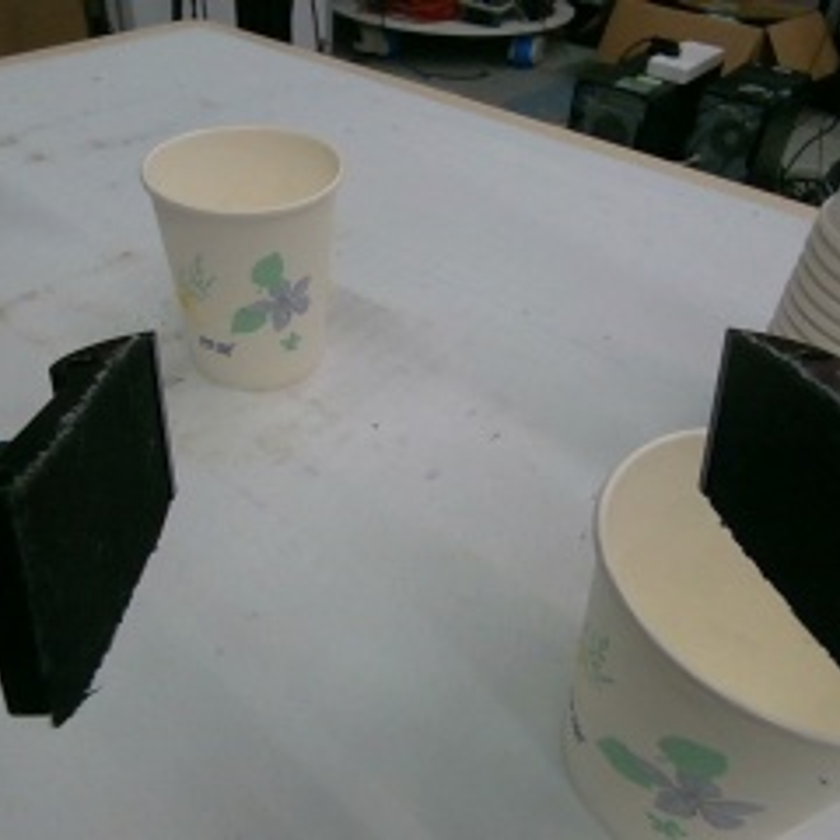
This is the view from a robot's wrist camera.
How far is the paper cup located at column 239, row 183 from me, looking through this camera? Approximately 0.30 m.
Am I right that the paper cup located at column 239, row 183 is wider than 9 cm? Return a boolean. False
